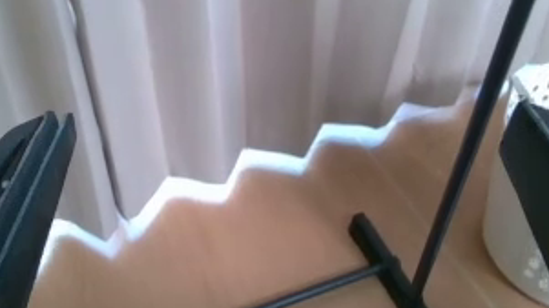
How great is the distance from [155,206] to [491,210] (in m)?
0.657

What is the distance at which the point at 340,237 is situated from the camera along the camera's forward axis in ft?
3.929

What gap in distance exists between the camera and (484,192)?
1299 millimetres

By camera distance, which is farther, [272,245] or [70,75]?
[272,245]

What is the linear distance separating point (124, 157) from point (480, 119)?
60.2 centimetres

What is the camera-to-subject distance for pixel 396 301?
1.096 meters

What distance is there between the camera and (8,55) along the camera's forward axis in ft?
2.843

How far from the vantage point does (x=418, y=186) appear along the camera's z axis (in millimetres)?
1303

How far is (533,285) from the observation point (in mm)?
1076

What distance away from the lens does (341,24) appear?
1.180 m

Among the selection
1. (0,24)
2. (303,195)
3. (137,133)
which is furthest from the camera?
(303,195)

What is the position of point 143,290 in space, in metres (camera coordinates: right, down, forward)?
(-0.245, 0.253, 1.094)

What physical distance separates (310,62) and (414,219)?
0.393 metres

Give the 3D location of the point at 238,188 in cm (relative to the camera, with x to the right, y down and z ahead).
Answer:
(-8.1, 7.3, 127.9)

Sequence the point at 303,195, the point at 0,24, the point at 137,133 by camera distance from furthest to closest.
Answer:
the point at 303,195 → the point at 137,133 → the point at 0,24

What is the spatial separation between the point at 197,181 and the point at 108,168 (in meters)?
0.227

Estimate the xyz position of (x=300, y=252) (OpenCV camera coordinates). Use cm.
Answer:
(4.7, 19.1, 116.8)

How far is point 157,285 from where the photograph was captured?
110.2 centimetres

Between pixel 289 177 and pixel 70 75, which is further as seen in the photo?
pixel 289 177

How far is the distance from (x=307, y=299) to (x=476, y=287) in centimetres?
31.9

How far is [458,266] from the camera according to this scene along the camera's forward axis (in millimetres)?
1159

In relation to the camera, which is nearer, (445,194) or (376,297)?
(445,194)

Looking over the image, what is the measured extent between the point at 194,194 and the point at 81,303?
32.2 cm
